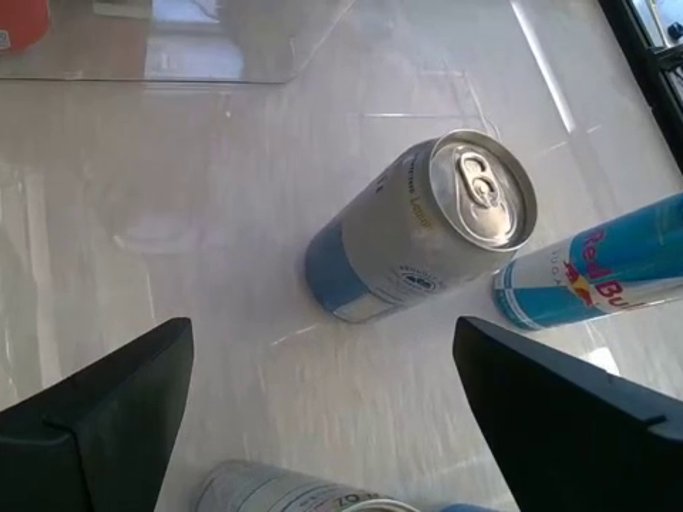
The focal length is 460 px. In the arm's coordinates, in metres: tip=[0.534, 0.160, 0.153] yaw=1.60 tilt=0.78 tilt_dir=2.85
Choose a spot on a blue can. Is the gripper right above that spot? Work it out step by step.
Blue can: pixel (619, 263)
Spot straight below the gripper: (218, 391)
Offset right in the image ~ 0.196 m
Offset up in the image ~ 0.063 m
Image right, in the arm's axes = (cos(yaw), sin(yaw)) = (cos(1.60), sin(1.60)) = (-0.029, 1.000)
Image up, in the arm's axes = (-sin(yaw), cos(yaw)) = (-1.000, -0.029)
Move = offset right * image right + offset up * image up = 0.196 * (-0.029, 1.000) + 0.063 * (-1.000, -0.029) = (-0.069, 0.194) m
Target = tip + move = (0.534, 0.160) + (-0.069, 0.194) = (0.465, 0.354) m
Length of the move = sqrt((-0.069)**2 + 0.194**2) = 0.206 m
Lined up (within 0.02 m)? 0.206 >= 0.02, so no
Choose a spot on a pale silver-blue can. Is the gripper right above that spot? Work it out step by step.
Pale silver-blue can: pixel (420, 226)
Spot straight below the gripper: (218, 391)
Offset right in the image ~ 0.057 m
Offset up in the image ~ 0.054 m
Image right, in the arm's axes = (cos(yaw), sin(yaw)) = (cos(1.60), sin(1.60)) = (-0.029, 1.000)
Image up, in the arm's axes = (-sin(yaw), cos(yaw)) = (-1.000, -0.029)
Move = offset right * image right + offset up * image up = 0.057 * (-0.029, 1.000) + 0.054 * (-1.000, -0.029) = (-0.056, 0.055) m
Target = tip + move = (0.534, 0.160) + (-0.056, 0.055) = (0.478, 0.215) m
Length of the move = sqrt((-0.056)**2 + 0.055**2) = 0.078 m
Lined up (within 0.02 m)? 0.078 >= 0.02, so no
